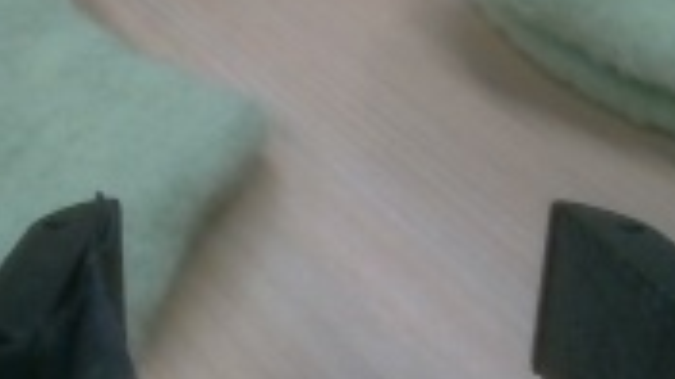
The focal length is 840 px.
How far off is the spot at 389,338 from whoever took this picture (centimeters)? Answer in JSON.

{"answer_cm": 15.3}

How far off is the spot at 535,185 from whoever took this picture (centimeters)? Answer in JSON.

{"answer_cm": 16.9}

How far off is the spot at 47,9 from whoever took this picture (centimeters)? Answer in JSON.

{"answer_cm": 18.3}

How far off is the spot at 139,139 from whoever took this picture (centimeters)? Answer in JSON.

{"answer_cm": 15.9}

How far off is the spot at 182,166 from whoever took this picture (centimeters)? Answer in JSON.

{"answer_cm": 15.5}

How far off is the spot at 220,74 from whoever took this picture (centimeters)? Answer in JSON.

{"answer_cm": 18.9}

